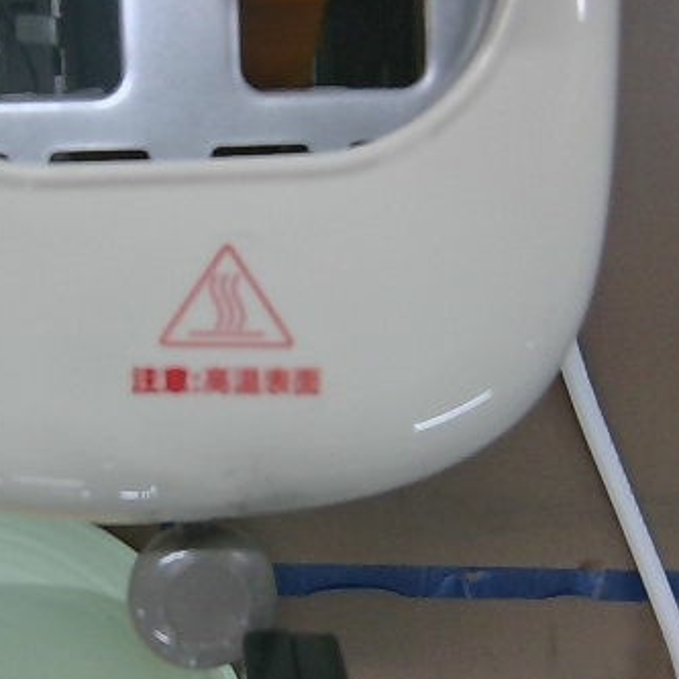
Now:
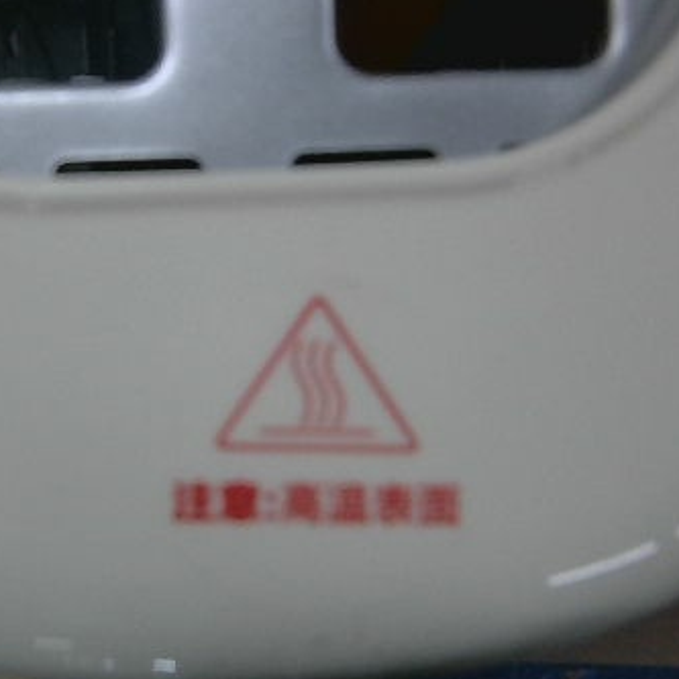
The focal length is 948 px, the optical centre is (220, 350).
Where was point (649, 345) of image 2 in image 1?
[448, 276]
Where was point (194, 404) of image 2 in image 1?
[145, 316]
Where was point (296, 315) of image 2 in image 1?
[213, 256]
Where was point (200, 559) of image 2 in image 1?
[149, 420]
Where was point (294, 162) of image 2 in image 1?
[212, 153]
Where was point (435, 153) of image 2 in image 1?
[307, 148]
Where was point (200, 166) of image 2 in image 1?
[149, 156]
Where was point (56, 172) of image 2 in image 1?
[49, 159]
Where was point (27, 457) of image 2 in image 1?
[32, 352]
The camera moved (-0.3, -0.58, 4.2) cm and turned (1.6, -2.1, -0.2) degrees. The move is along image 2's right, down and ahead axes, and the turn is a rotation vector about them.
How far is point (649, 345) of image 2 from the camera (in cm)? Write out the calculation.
Same point in image 1: (448, 276)
Lens distortion: small
Corrected for the turn = (448, 276) rotated by (-1.6, 2.1, 0.2) degrees = (485, 303)
Disparity in x = 485 - 649 = -164 px
Pixels from centre = 485 - 220 = 265 px
Depth = (focal length * move right - pixels from centre * move ahead) / disparity = (948 * (-0.3) - 265 * 4.2) / (-164) = (-284.4 - 1113) / (-164) = -1397.4 / (-164) = 8.5 cm
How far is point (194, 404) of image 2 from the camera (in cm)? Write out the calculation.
Same point in image 1: (145, 316)
Lens distortion: small
Corrected for the turn = (145, 316) rotated by (-1.6, 2.1, 0.2) degrees = (180, 342)
Disparity in y = 342 - 404 = -62 px
Pixels from centre = 342 - 350 = -8 px
Depth = (focal length * move down - pixels from centre * move ahead) / disparity = (948 * (-0.58) - (-8) * 4.2) / (-62) = (-549.84 - (-33.6)) / (-62) = -516.24 / (-62) = 8.3 cm
